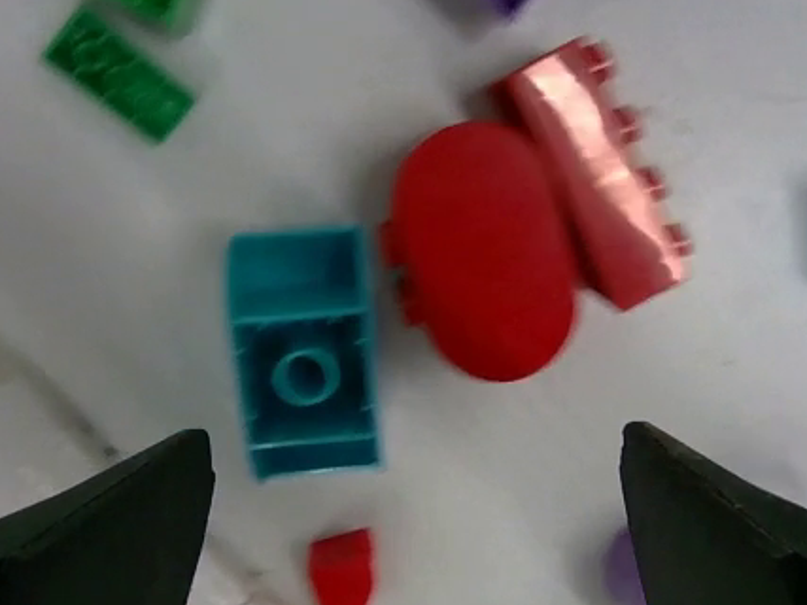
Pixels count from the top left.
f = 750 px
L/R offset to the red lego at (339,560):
left: 2.5 centimeters
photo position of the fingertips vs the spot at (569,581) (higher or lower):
higher
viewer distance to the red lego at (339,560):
21.7 centimeters
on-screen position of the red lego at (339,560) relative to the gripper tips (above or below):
below
